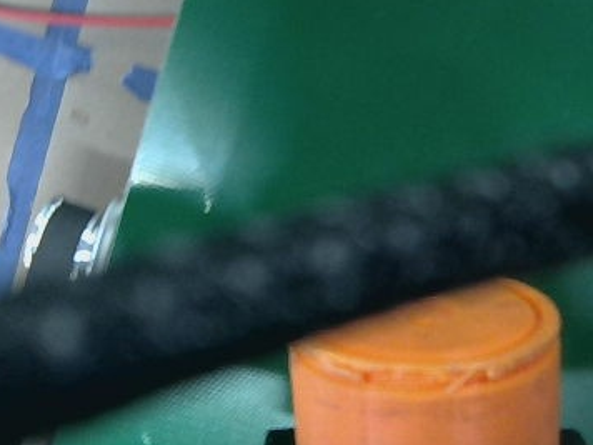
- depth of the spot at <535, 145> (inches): 6.3
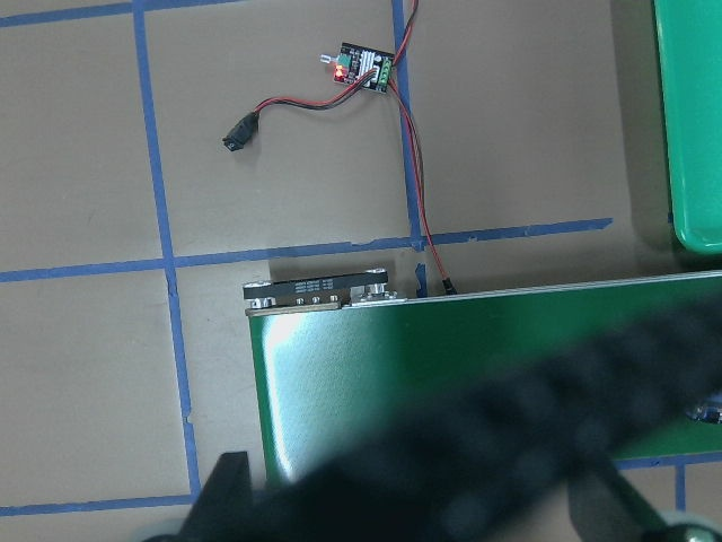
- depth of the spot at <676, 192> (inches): 18.4
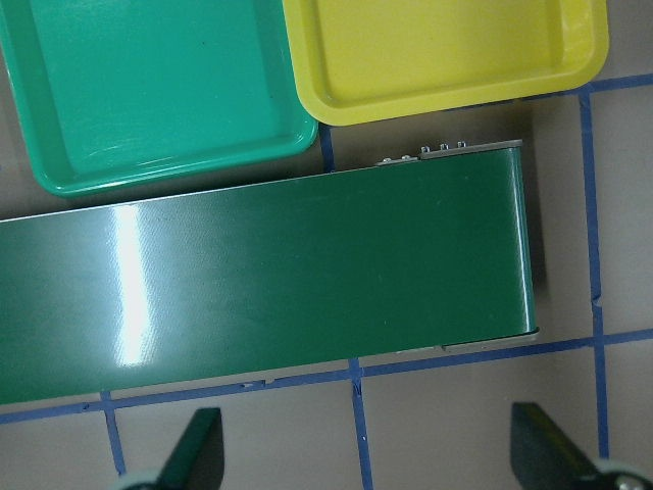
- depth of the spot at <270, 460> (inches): 18.6
